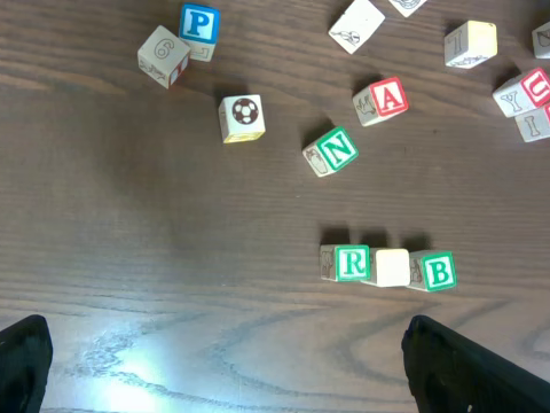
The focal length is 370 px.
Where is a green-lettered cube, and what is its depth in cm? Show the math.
Location: (344, 258)
Endpoints: (321, 263), (369, 263)
Size in pixels = 369 - 321 = 48 px
Real size ≈ 3.9 cm
Depth = focal length × real size / size in pixels = 370 × 3.9 / 48 = 30.1 cm
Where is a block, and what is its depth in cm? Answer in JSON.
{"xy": [471, 41], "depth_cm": 33.4}
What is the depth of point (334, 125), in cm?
34.0
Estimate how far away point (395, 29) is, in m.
0.359
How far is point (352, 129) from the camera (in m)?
0.343
